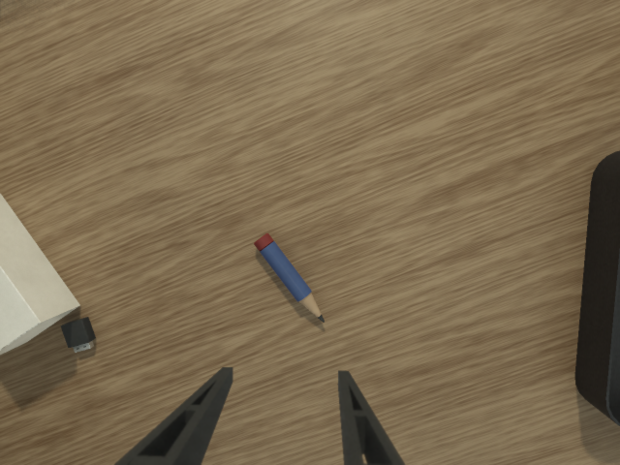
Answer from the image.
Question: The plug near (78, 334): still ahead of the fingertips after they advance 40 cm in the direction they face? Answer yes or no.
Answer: No.

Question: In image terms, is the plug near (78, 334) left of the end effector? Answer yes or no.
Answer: Yes.

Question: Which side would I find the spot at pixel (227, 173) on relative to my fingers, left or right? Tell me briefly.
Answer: Left!

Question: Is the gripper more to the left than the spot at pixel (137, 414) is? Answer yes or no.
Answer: No.

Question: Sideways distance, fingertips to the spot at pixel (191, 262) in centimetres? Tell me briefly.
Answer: Something like 11.9 cm left.

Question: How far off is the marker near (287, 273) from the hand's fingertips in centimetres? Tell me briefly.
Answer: roughly 23.6 cm

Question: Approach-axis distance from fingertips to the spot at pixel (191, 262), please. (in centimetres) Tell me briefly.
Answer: The spot at pixel (191, 262) is 25.5 cm ahead.

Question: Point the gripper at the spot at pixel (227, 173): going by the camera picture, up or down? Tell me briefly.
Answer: Go up.

